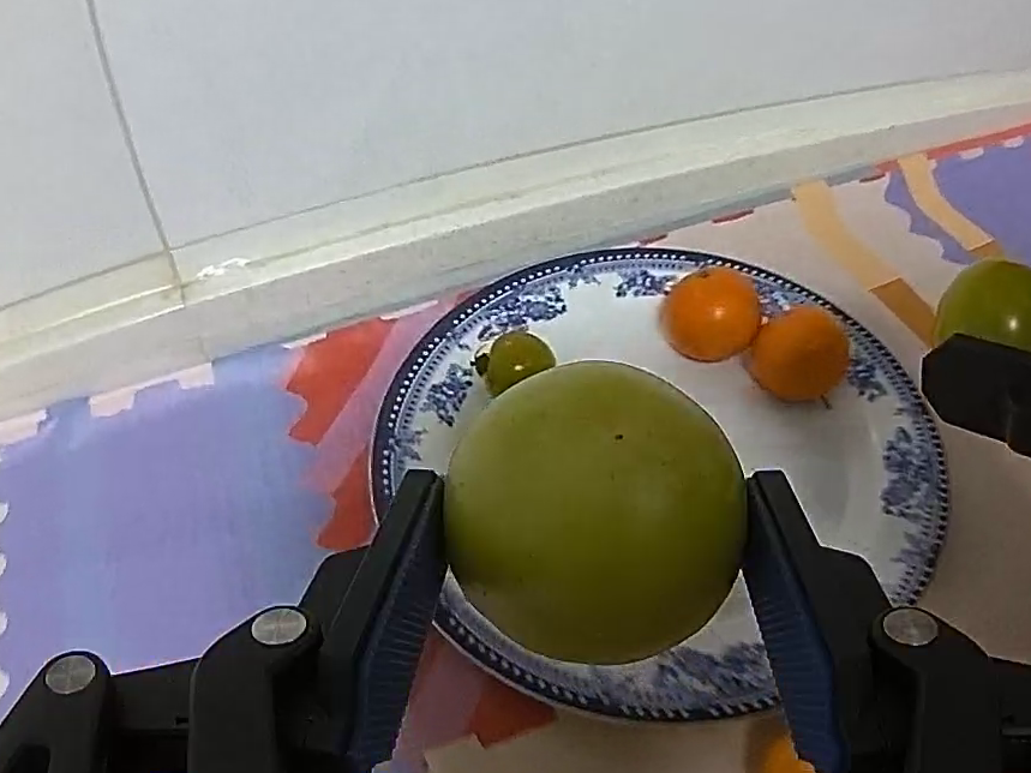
> For someone facing the lens head-on, which arm, right or left, could reach the blue-patterned white plate at (864, 467) without crossing their body?
Left.
> If the blue-patterned white plate at (864, 467) were pushed directly toward the centre of the photo, which way would it move in the image, right or left?
Left.
